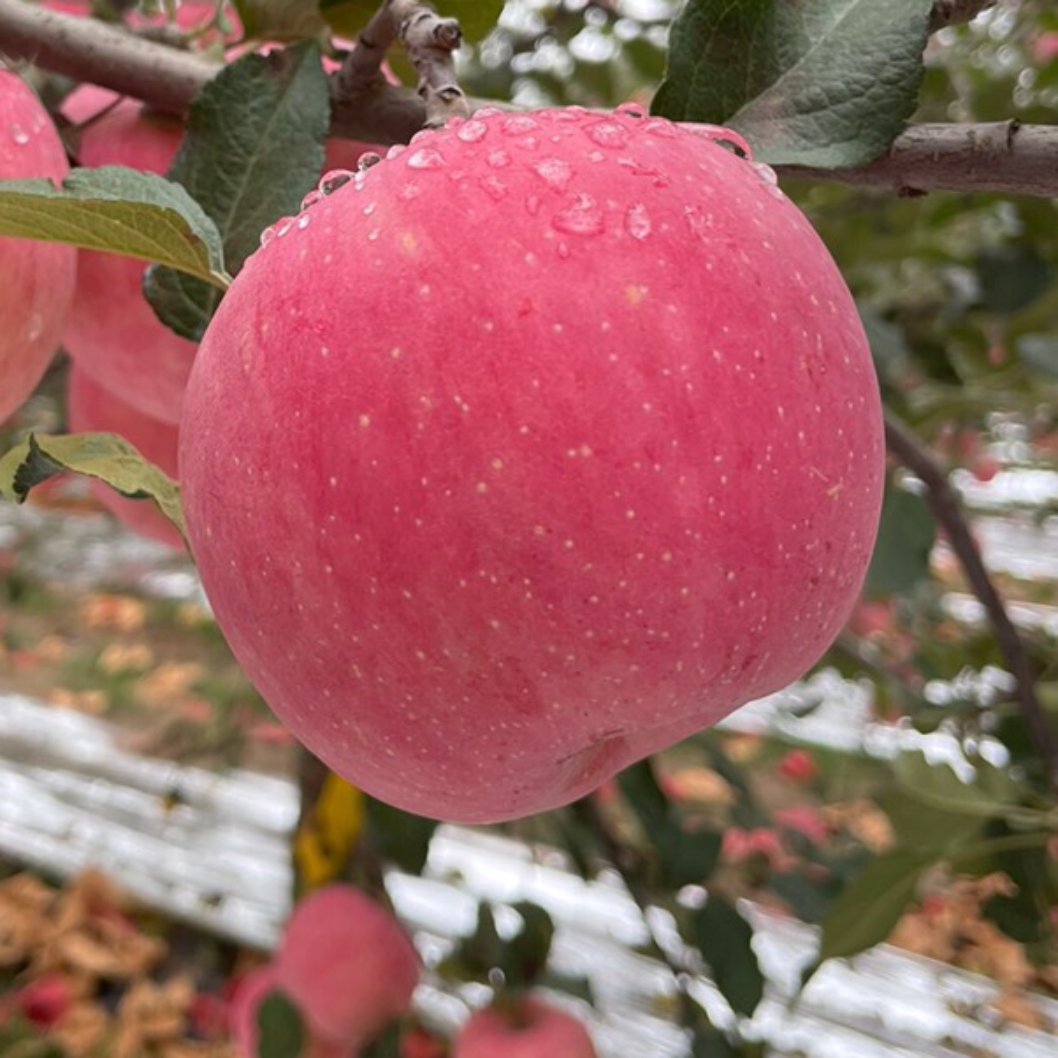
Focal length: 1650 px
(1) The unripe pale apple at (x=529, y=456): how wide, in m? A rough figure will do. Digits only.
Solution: 0.09
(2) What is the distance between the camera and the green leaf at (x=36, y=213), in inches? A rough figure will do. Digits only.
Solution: 9
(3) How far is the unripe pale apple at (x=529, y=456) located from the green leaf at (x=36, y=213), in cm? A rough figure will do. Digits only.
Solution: 8
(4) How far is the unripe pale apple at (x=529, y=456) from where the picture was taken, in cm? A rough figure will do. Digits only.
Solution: 22
